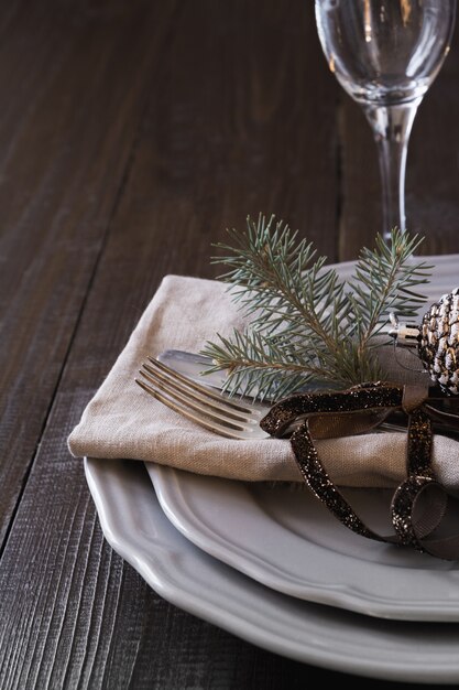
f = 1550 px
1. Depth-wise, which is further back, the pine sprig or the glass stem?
The glass stem.
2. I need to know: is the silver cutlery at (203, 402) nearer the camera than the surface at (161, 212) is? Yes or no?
Yes.
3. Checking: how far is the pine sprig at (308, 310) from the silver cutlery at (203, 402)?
Approximately 62mm.
